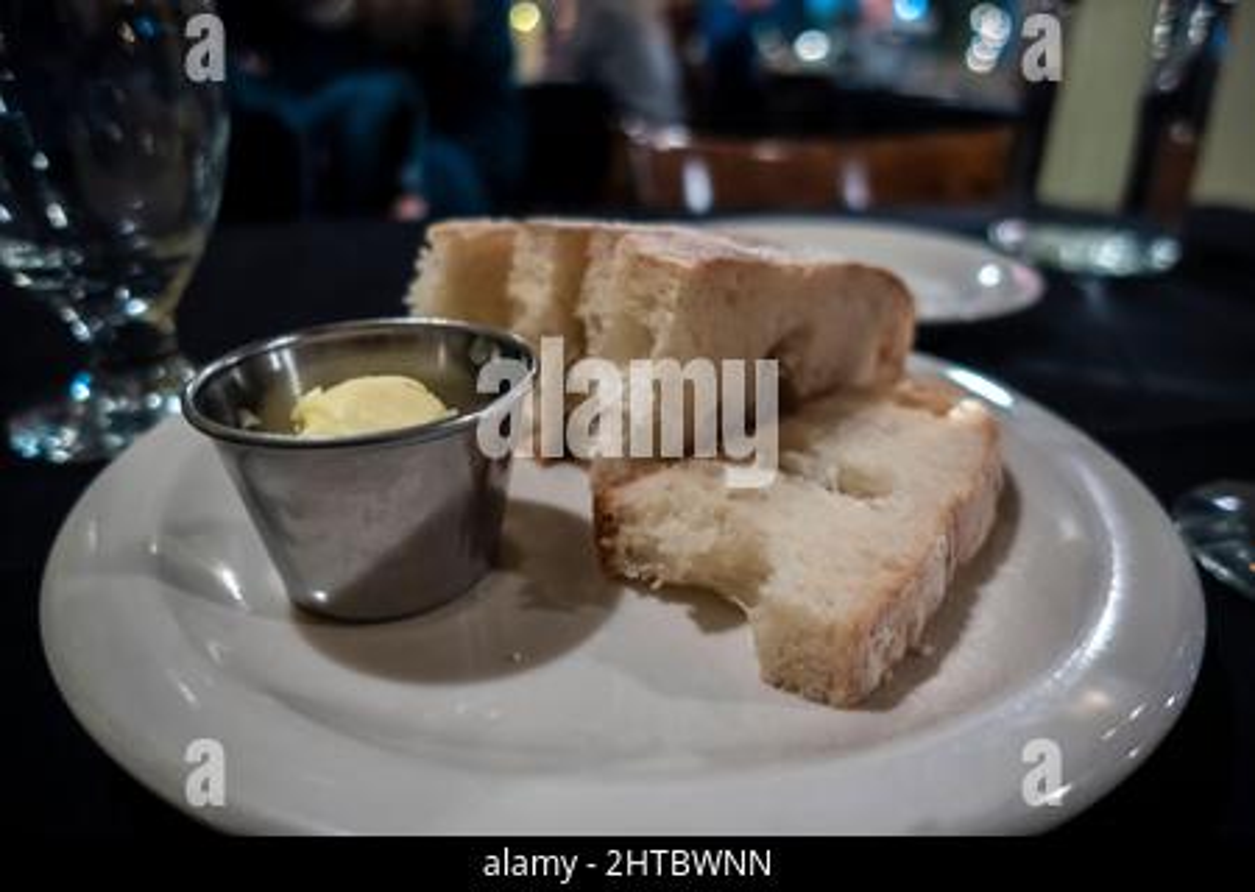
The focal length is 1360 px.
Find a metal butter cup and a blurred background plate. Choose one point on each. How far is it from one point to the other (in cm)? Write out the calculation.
Metal butter cup: pixel (366, 480), depth: about 21.8 cm
Blurred background plate: pixel (916, 263), depth: about 39.3 cm
Gap in the image plane: about 13.8 cm
Depth gap = 39.3 - 21.8 = 17.5 cm
Distance = sqrt(gap in the image plane^2 + depth gap^2) = sqrt(13.8^2 + 17.5^2) = 22.3 cm
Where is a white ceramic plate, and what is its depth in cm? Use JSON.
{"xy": [620, 670], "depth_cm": 21.6}
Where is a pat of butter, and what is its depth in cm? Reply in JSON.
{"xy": [366, 408], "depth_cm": 22.8}
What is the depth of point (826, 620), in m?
0.209
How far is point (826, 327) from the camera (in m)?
0.275
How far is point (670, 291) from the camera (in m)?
0.242
